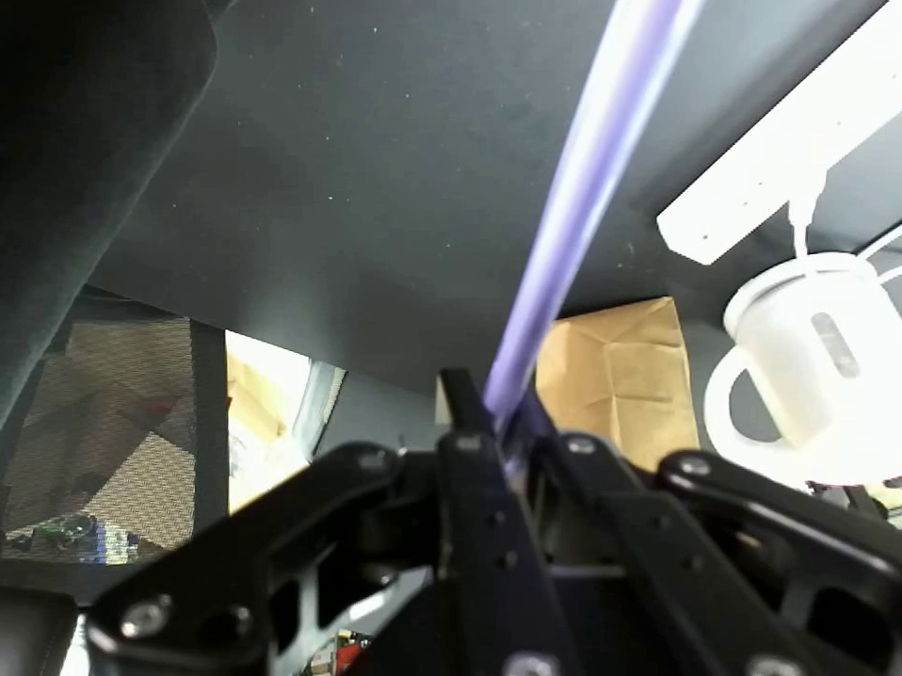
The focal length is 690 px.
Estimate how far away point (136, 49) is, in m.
0.242
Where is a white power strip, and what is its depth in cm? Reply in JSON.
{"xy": [900, 53], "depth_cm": 48.1}
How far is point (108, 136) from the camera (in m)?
0.233
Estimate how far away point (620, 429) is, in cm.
58.2
